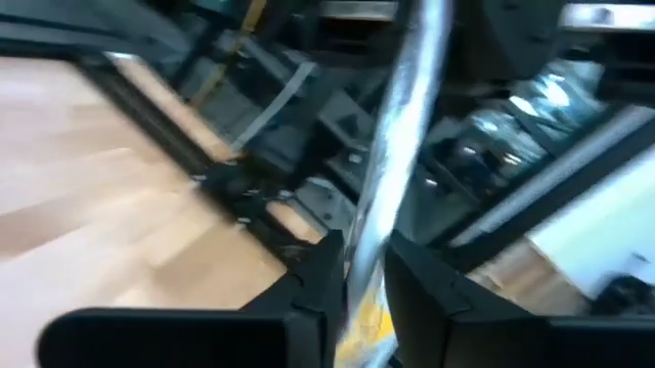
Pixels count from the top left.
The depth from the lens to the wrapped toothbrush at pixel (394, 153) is 9.8 centimetres.
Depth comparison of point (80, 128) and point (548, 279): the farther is point (548, 279).
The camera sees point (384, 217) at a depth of 9.8 centimetres.
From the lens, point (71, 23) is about 210.9 centimetres away.
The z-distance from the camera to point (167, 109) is 65.0 centimetres.
